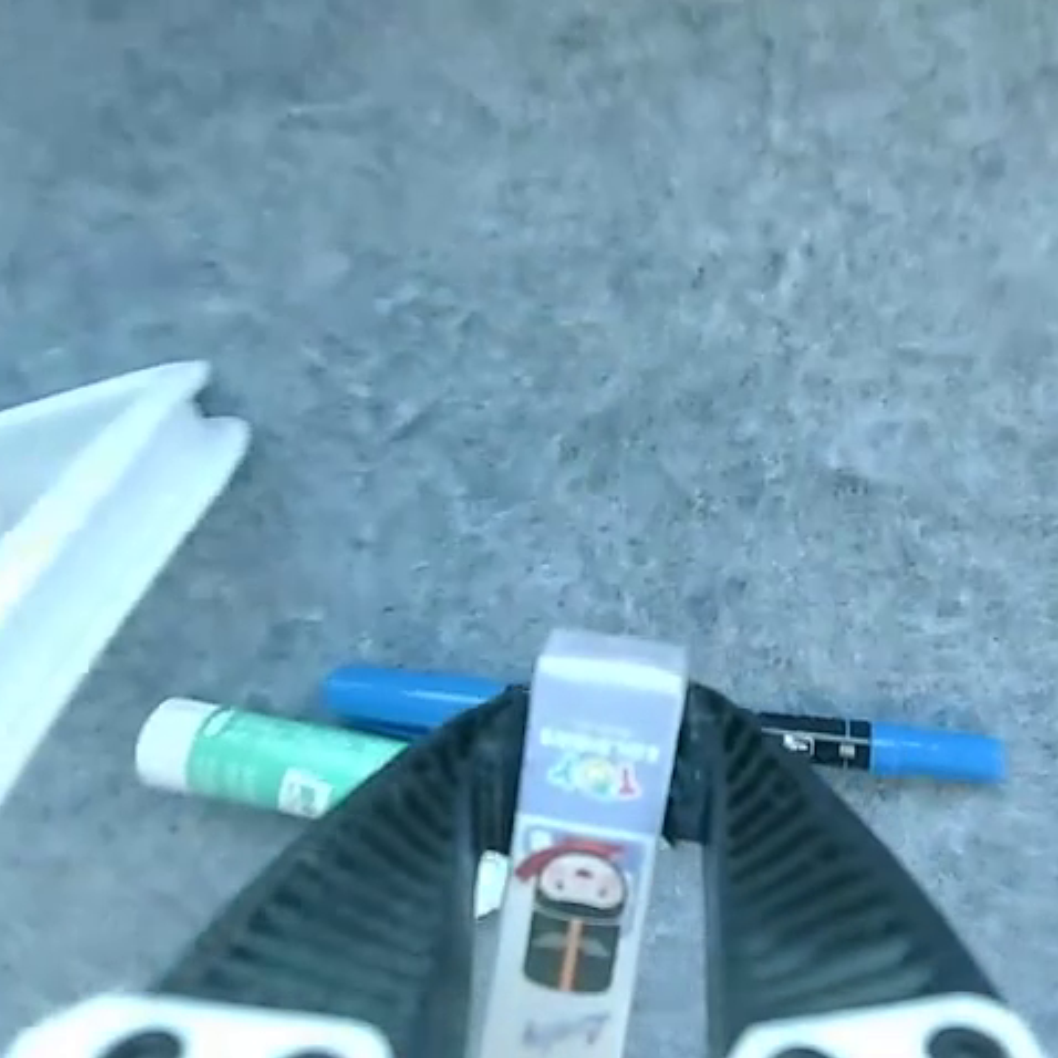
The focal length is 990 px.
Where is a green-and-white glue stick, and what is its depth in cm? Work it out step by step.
Pixel: (209, 751)
Edge pixels: (259, 806), (276, 717)
Size in pixels = √((276 - 259)² + (806 - 717)²) = 91 px
Actual size ≈ 1.9 cm
Distance = focal length × actual size / size in pixels = 990 × 1.9 / 91 = 20.7 cm
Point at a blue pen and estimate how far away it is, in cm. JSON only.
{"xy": [395, 702], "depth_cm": 20.9}
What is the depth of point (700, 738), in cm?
11.7
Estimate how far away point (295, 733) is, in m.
0.213
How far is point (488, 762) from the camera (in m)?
0.113
